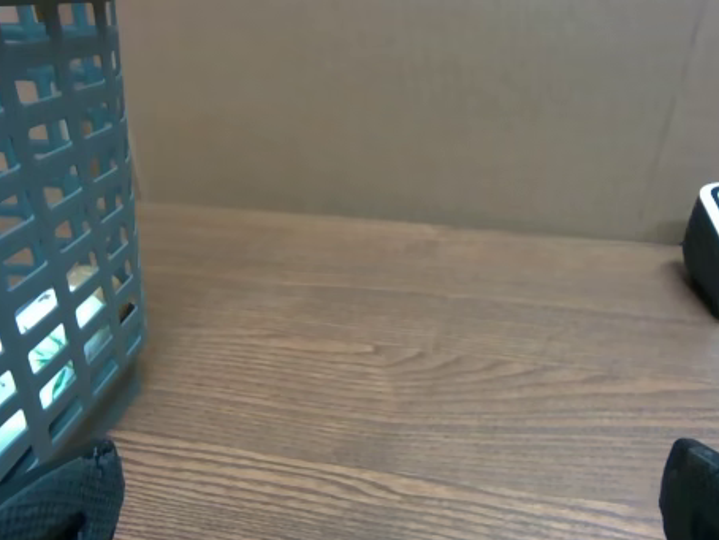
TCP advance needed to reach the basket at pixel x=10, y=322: 114 mm
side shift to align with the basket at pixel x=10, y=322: 156 mm left
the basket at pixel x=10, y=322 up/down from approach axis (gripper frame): 35 mm down
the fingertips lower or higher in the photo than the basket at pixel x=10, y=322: lower
